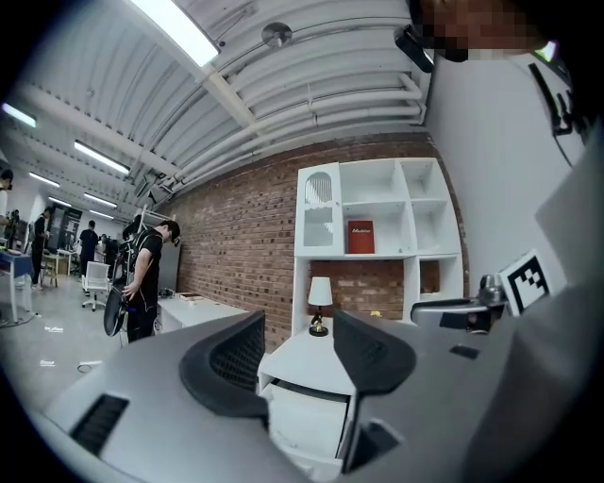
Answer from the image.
**Along the viewing direction, how far away is the spot at pixel <371, 196>?
Options: 521 millimetres | 1036 millimetres**
1036 millimetres

**Along the viewing direction, how far away is the spot at pixel <207, 160>?
Options: 1792 millimetres | 7289 millimetres | 3614 millimetres**
1792 millimetres

**Along the viewing direction, how far away is the spot at pixel <335, 366>?
Options: 499 millimetres | 295 millimetres**
499 millimetres

